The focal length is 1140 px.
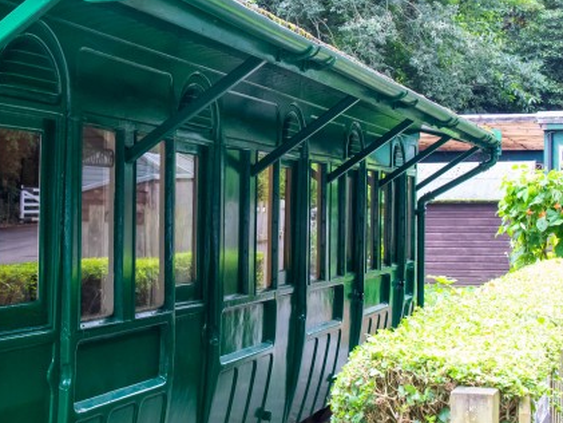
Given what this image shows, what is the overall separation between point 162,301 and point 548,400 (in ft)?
10.0

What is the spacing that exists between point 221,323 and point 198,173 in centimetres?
97

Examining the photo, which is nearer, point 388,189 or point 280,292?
point 280,292

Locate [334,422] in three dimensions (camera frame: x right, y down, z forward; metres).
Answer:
(0.17, 0.66, 3.61)

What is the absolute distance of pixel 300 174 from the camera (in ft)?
30.2

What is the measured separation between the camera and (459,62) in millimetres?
32015

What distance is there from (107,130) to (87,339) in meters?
1.07

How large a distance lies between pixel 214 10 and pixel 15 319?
156 cm

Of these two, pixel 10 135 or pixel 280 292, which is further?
pixel 280 292

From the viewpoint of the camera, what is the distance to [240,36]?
5309 mm

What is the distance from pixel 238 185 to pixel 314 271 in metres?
2.25

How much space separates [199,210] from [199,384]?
3.57 ft

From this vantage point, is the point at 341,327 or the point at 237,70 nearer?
the point at 237,70

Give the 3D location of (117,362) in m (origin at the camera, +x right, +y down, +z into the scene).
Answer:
(-0.85, 0.78, 5.84)

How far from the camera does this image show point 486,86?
115ft

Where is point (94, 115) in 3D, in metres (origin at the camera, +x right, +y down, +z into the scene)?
(-0.91, -0.46, 5.50)

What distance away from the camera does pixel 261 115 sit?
808 centimetres

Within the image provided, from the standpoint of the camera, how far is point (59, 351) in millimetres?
5170

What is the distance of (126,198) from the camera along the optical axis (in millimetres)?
5962

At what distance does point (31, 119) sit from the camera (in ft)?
16.2

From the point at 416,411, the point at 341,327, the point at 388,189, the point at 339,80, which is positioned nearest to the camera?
the point at 416,411

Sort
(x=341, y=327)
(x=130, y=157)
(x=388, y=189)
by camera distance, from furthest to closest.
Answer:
(x=388, y=189), (x=341, y=327), (x=130, y=157)

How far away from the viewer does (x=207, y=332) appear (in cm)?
712
